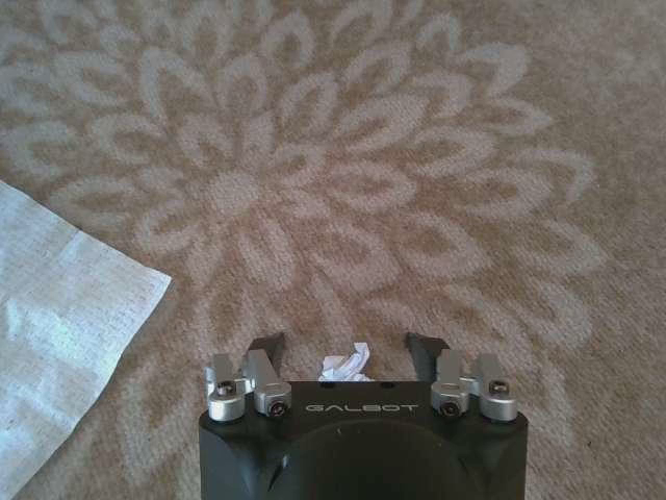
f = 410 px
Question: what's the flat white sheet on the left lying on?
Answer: The white sheet is lying on the patterned carpet.

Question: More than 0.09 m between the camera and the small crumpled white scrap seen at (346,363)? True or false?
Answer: true

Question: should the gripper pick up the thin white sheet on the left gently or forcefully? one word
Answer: Gently

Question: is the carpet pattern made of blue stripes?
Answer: No, pale flower petals on brown

